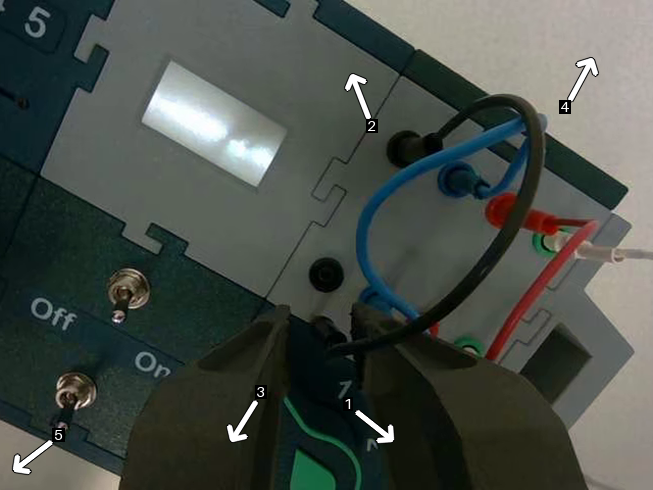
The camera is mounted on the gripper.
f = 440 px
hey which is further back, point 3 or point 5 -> Probably point 5.
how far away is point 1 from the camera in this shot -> I'd say 109 millimetres.
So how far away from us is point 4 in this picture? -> 247 millimetres, roughly.
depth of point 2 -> About 157 millimetres from the camera.
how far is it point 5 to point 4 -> I'd say 448 millimetres.
